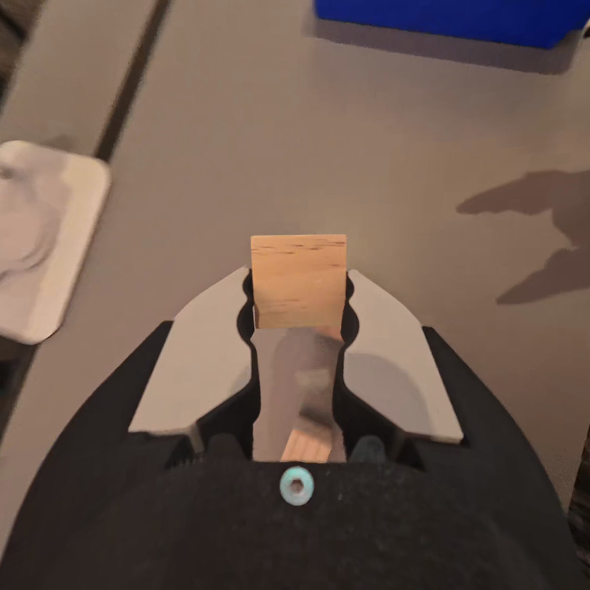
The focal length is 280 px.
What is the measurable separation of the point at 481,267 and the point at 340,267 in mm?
242

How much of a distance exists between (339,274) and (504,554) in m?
0.09

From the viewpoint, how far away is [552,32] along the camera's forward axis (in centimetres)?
27.7

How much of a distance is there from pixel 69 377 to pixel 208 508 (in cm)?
37.7

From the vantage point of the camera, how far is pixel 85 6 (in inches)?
14.77

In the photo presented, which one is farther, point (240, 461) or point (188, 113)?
point (188, 113)

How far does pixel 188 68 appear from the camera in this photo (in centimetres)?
34.8

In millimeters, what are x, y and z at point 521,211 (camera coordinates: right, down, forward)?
(234, -86, 284)

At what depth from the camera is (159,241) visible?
331 millimetres

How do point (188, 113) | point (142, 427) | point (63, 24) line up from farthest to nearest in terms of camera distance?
point (63, 24) → point (188, 113) → point (142, 427)

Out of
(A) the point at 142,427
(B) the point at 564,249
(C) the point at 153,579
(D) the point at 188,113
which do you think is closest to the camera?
(C) the point at 153,579

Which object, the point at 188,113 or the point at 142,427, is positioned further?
the point at 188,113

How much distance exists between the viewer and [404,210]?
0.982ft

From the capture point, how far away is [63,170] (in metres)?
0.35

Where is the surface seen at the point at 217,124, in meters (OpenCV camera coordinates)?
(-0.092, -0.204, 0.336)

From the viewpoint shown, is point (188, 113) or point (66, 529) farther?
point (188, 113)

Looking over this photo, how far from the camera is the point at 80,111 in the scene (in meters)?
0.36

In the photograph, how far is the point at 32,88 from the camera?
0.37 meters

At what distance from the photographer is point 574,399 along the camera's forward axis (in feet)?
0.86

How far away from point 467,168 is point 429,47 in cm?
14.9

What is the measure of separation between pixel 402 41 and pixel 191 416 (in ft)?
1.41

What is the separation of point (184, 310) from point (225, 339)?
22 millimetres

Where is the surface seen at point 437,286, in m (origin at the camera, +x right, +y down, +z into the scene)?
(0.149, -0.009, 0.288)
